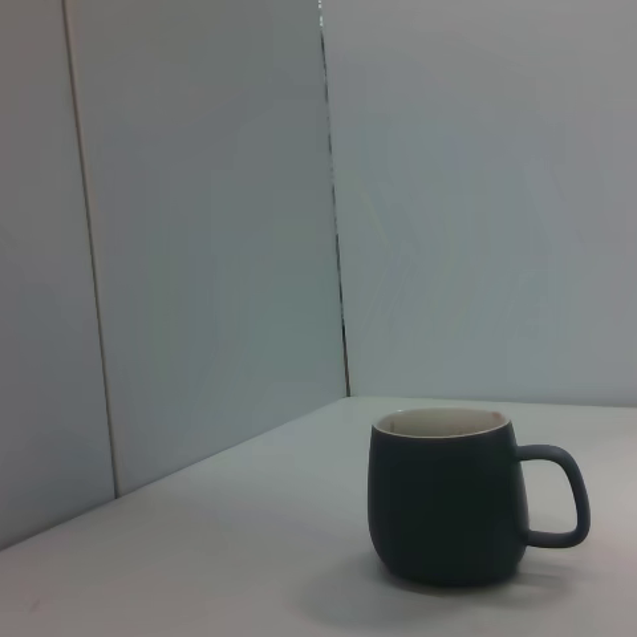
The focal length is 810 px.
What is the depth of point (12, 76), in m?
0.593
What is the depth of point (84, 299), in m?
0.651
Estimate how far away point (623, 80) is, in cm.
77.8
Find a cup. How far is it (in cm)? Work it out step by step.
Position in the image: (449, 524)
Edge pixels: (479, 410), (479, 584)
Apparent size = 584 - 410 = 174 px
Real size ≈ 10.5 cm
Depth = focal length * real size / apparent size = 810 * 10.5 / 174 = 48.9 cm
